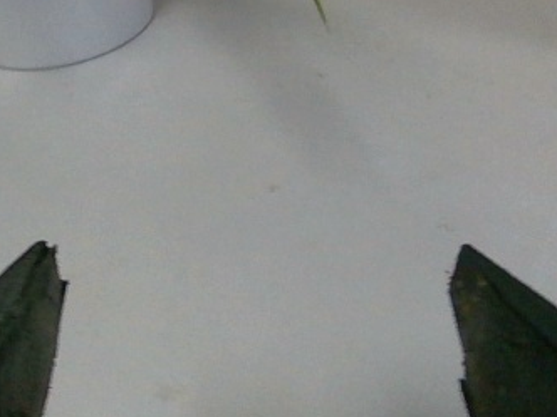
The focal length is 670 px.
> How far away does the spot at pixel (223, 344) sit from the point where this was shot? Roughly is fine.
around 265 mm
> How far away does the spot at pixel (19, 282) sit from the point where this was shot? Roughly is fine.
around 85 mm
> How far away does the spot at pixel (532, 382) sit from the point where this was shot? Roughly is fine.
around 85 mm
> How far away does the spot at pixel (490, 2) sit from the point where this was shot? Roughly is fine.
around 466 mm
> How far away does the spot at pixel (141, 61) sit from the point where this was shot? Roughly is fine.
around 438 mm
